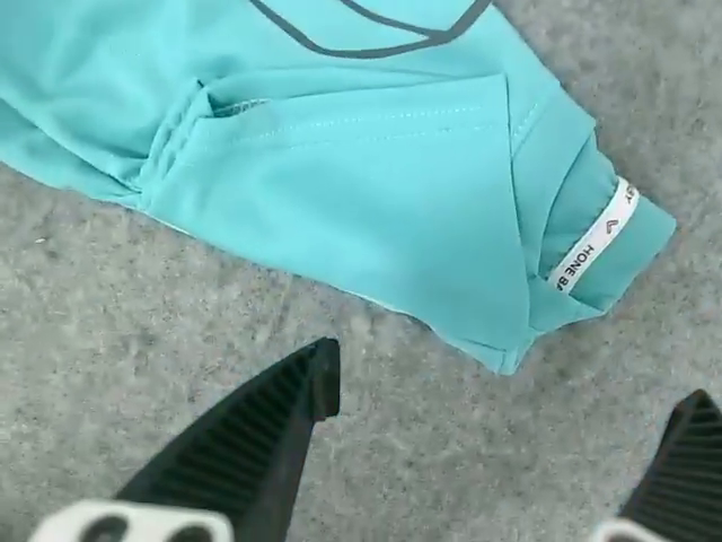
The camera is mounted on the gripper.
Of the two, the white label at pixel (x=592, y=237) and pixel (x=9, y=93), the farther is the white label at pixel (x=592, y=237).
Looking through the camera, pixel (x=225, y=18) is about 17 cm away.
The sleeve at pixel (x=373, y=192) appears at a camera distance of 19 cm.
The sleeve at pixel (x=373, y=192) lies at a distance from the white label at pixel (x=592, y=237) of about 8 cm.
The estimated depth of pixel (x=463, y=457) from the camera is 24 cm.
The distance between the lens and pixel (x=346, y=391) is 22 cm.
Pixel (x=573, y=473) lies at roughly 25 cm from the camera.
The distance from the camera to pixel (x=460, y=483) is 24 cm.
